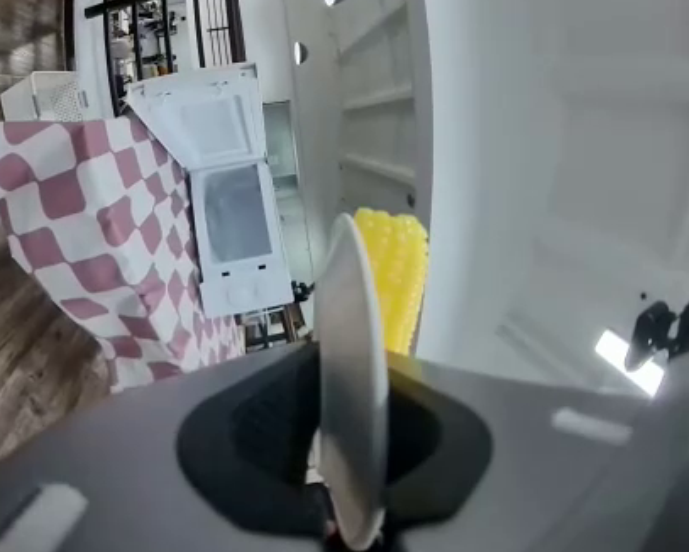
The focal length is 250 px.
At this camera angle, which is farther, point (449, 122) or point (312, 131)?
point (312, 131)

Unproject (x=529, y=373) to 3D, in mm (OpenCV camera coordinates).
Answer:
(2372, 1349, 3012)

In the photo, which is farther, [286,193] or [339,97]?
[286,193]

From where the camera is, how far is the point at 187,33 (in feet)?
8.588

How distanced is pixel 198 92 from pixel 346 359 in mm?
485

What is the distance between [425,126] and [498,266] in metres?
1.734

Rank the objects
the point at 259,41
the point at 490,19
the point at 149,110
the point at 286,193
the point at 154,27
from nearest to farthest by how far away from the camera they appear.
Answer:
the point at 149,110 < the point at 490,19 < the point at 154,27 < the point at 259,41 < the point at 286,193

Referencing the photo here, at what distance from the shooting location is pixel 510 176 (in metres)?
1.954

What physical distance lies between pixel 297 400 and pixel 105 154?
1.392ft

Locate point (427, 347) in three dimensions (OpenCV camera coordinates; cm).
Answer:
(89.9, 79.9, 280.3)

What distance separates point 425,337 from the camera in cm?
268.1

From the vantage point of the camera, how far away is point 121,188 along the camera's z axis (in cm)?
29.9

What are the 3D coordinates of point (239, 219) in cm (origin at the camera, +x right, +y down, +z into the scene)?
(-30.1, -15.6, 68.0)

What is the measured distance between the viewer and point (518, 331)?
9.909 ft

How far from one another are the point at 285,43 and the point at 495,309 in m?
6.210

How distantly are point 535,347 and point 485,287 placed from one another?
1.167 meters

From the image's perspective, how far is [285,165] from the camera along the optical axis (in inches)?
233.42

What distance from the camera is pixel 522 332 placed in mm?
2980

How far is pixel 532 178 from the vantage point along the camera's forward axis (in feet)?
6.699

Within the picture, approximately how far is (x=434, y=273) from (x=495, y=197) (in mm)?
859

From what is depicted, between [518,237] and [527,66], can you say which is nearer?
[527,66]

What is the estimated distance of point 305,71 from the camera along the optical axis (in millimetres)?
4300

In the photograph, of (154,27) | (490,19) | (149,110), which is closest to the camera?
(149,110)
